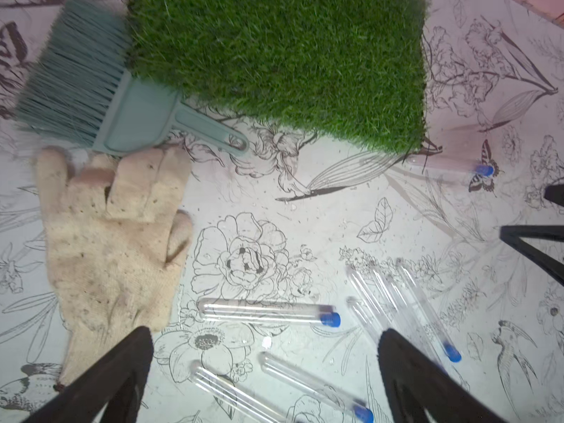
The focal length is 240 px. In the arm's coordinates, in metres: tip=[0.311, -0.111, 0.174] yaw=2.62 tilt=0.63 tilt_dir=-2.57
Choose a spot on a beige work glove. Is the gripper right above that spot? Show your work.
Beige work glove: at (117, 228)
Where the gripper would land: (218, 271)
Error right in the picture ~ -0.092 m
Error up in the picture ~ 0.043 m
Picture right, in the arm's axes = (cos(yaw), sin(yaw)) = (cos(2.62), sin(2.62)) = (-0.867, 0.498)
Picture up, in the arm's axes = (-sin(yaw), cos(yaw)) = (-0.498, -0.867)
Move = error right * picture right + error up * picture up = -0.092 * (-0.867, 0.498) + 0.043 * (-0.498, -0.867) = (0.058, -0.083) m
New position = tip + move = (0.311, -0.111) + (0.058, -0.083) = (0.369, -0.194) m
Length of the move = sqrt(0.058**2 + (-0.083)**2) = 0.101 m
Lined up (within 0.02 m)? 0.101 >= 0.02, so no
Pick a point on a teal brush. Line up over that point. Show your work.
Teal brush: at (84, 103)
Where the gripper would land: (218, 271)
Error right in the picture ~ -0.121 m
Error up in the picture ~ 0.148 m
Picture right, in the arm's axes = (cos(yaw), sin(yaw)) = (cos(2.62), sin(2.62)) = (-0.867, 0.498)
Picture up, in the arm's axes = (-sin(yaw), cos(yaw)) = (-0.498, -0.867)
Move = error right * picture right + error up * picture up = -0.121 * (-0.867, 0.498) + 0.148 * (-0.498, -0.867) = (0.031, -0.189) m
New position = tip + move = (0.311, -0.111) + (0.031, -0.189) = (0.342, -0.300) m
Length of the move = sqrt(0.031**2 + (-0.189)**2) = 0.192 m
Lined up before the move (within 0.02 m)? 0.192 >= 0.02, so no
